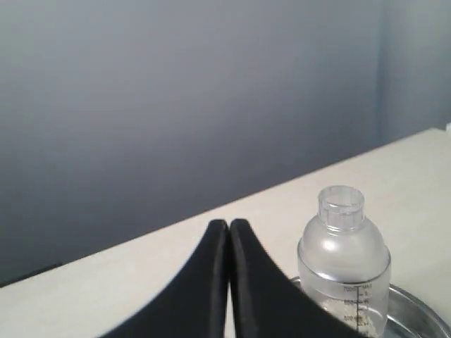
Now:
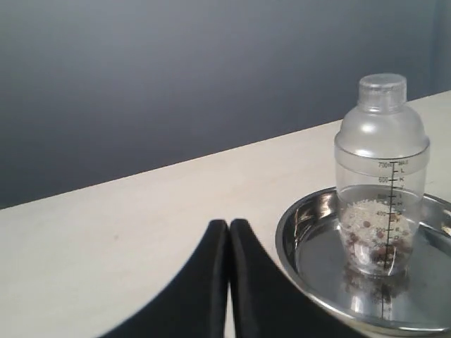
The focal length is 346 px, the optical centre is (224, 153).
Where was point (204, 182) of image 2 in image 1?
[164, 265]
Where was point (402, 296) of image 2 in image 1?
out of view
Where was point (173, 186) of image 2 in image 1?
[130, 271]
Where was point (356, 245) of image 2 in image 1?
out of view
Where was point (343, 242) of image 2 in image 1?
out of view
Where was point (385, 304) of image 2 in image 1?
out of view
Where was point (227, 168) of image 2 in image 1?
[189, 245]
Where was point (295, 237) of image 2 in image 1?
out of view
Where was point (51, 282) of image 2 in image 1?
out of view
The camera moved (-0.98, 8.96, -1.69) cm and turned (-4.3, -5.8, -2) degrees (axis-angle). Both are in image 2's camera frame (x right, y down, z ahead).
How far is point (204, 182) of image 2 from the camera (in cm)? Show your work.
Match in image 1: (164, 265)
Lens distortion: small
Without the rotation = (164, 265) rotated by (4.3, 5.8, 2) degrees = (197, 234)
Disparity in y = 234 − 182 = 52 px
Pixels from centre = 234 − 153 = 81 px
Depth = (focal length × move down − pixels from centre × move ahead) / disparity = (346 × 8.96 − 81 × (-1.69)) / 52 = (3100.16 − (-136.89)) / 52 = 3237.05 / 52 = 62.3 cm
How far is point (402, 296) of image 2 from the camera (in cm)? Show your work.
Match in image 1: out of view, so can't triangulate
Depth by eye ≈ 36.7 cm
